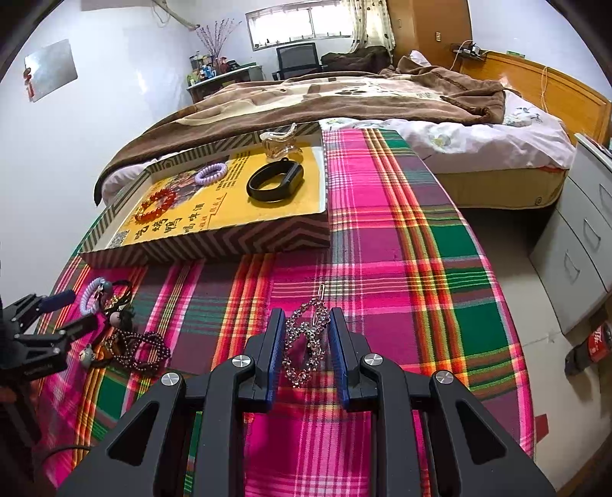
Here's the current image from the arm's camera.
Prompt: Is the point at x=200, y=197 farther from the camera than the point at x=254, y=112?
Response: no

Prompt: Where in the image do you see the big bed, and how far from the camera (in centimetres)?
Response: x=439, y=141, 47.6 cm

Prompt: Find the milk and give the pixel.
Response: I can't spot any milk.

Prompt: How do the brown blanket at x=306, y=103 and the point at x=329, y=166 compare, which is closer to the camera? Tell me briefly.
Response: Should be the point at x=329, y=166.

